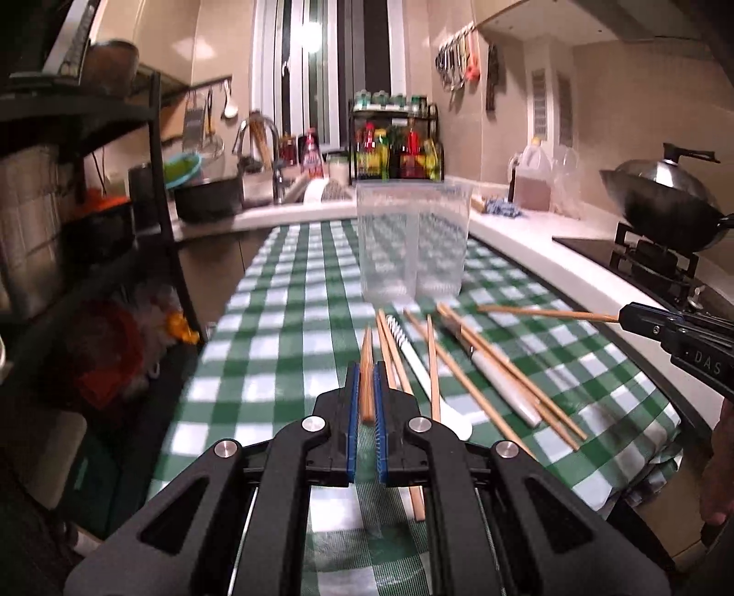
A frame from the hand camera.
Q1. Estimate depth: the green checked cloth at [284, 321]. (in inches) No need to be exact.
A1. 13 inches

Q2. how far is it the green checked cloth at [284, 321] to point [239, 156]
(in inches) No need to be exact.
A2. 37 inches

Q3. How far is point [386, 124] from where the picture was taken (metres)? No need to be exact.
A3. 1.15 metres

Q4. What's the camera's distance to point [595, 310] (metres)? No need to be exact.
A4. 0.29 metres

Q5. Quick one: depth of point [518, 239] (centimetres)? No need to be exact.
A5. 46 centimetres

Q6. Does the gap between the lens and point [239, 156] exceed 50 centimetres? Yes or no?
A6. Yes

